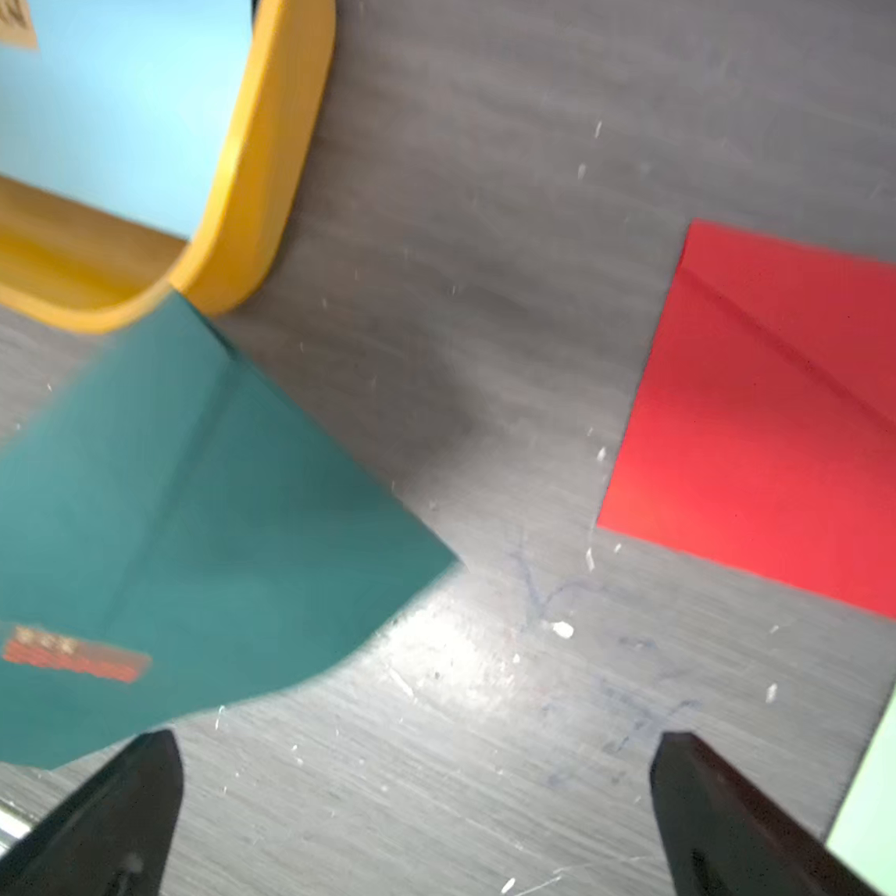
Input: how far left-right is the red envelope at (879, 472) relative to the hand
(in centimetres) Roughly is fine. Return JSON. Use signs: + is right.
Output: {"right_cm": 16}
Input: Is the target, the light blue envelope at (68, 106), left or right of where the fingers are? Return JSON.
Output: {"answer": "left"}
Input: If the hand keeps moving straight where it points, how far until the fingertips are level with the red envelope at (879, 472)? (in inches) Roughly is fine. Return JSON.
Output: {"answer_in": 4}
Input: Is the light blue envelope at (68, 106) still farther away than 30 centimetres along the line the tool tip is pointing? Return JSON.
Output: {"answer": false}
